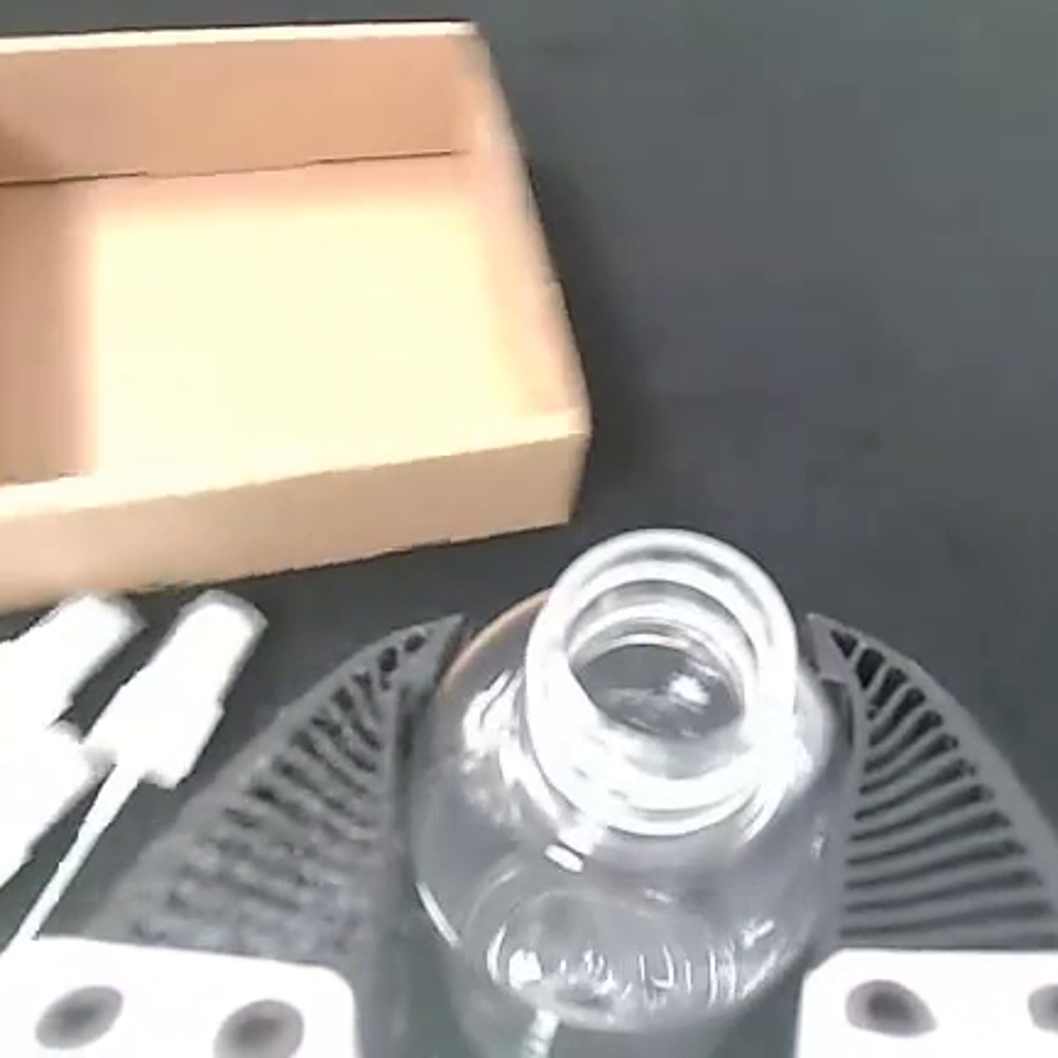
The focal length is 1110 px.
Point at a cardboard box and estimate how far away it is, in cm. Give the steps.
Location: (224, 312)
Endpoints: (183, 33), (254, 572)
Span in the image = sqrt((254 - 183)^2 + (572 - 33)^2) = 544 px
Real span: about 14.8 cm
Distance = focal length * real span / span in the image = 1110 * 14.8 / 544 = 30.2 cm
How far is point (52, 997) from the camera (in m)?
0.074
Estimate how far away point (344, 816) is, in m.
0.096
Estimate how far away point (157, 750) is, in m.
0.263
